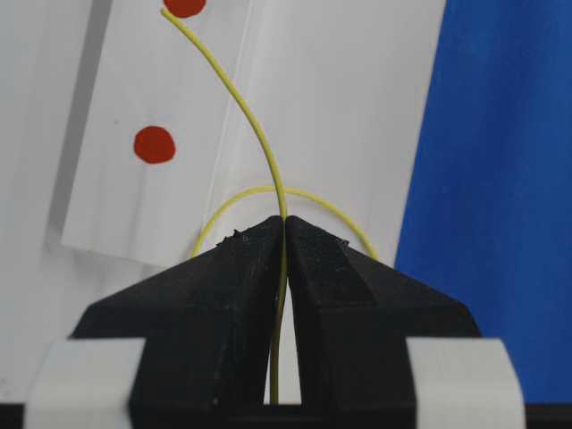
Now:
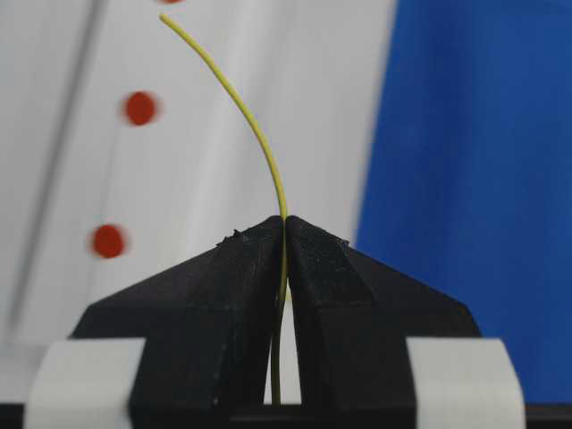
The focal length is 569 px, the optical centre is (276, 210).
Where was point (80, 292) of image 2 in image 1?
[126, 199]
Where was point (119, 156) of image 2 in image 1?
[170, 53]
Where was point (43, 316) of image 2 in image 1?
[86, 222]
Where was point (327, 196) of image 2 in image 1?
[391, 110]
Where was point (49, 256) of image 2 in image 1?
[93, 158]
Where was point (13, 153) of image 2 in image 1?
[53, 44]
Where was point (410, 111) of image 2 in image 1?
[489, 20]
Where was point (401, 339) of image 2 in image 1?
on the gripper
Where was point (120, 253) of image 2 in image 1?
[169, 159]
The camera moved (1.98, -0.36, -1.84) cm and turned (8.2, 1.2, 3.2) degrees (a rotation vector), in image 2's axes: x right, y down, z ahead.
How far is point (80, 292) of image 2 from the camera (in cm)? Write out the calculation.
Same point in image 1: (126, 199)
Lens distortion: small
With the camera's turn undone = (126, 199) rotated by (-8.2, -1.2, -3.2) degrees = (114, 290)
Disparity in x = 114 - 80 = 34 px
Pixels from centre = 114 - 276 = -162 px
Depth = (focal length * move right - pixels from centre * move ahead) / disparity = (569 * 1.98 - (-162) * (-1.84)) / 34 = (1126.62 - 298.08) / 34 = 828.54 / 34 = 24.4 cm
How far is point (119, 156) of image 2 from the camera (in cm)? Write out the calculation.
Same point in image 1: (170, 53)
Lens distortion: small
With the camera's turn undone = (170, 53) rotated by (-8.2, -1.2, -3.2) degrees = (155, 144)
Disparity in x = 155 - 119 = 36 px
Pixels from centre = 155 - 276 = -121 px
Depth = (focal length * move right - pixels from centre * move ahead) / disparity = (569 * 1.98 - (-121) * (-1.84)) / 36 = (1126.62 - 222.64) / 36 = 903.98 / 36 = 25.1 cm
